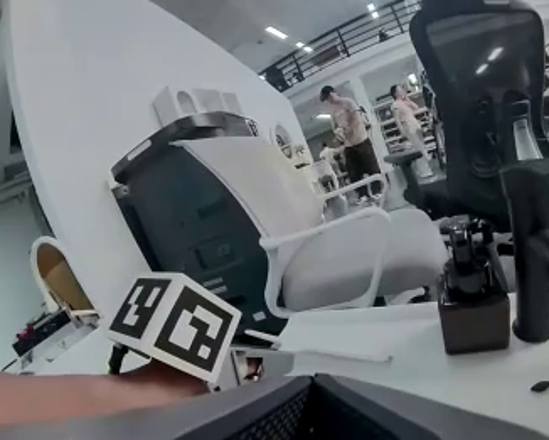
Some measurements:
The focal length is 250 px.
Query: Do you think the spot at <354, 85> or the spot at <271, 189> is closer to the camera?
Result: The spot at <271, 189>.
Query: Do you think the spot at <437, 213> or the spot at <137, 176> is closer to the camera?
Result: The spot at <437, 213>.
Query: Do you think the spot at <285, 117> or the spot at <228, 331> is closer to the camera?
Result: The spot at <228, 331>.
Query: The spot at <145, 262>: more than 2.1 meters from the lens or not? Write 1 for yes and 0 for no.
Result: 0
